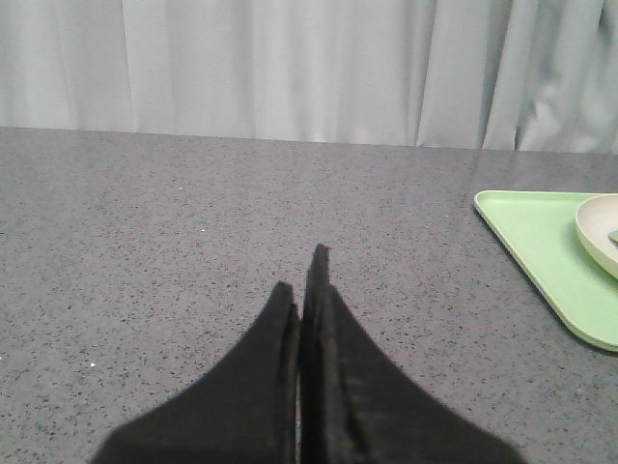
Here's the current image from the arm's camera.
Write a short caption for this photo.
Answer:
Speckled tabletop with a green tray at right
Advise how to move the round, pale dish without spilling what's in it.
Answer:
Keep it level and move slowly.
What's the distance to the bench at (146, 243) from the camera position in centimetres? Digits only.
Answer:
47.6
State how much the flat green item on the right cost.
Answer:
Can't tell from the photo.
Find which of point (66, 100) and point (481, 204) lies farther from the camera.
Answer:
point (66, 100)
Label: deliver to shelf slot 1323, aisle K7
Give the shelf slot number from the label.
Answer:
1323
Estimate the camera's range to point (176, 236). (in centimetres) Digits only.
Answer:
49.0
